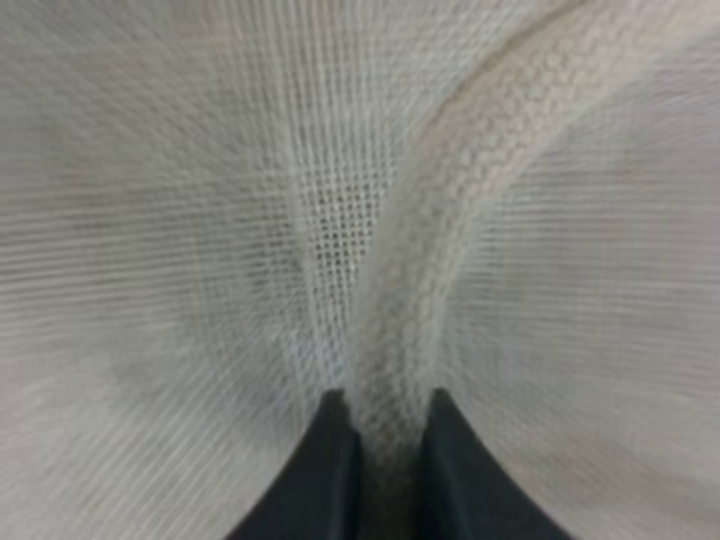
| lens-to-point [243, 110] distance | 11.6 cm |
| sensor-to-point [144, 96] distance | 11.5 cm |
| 3D dist point [72, 91] to point [144, 96] | 1.2 cm |
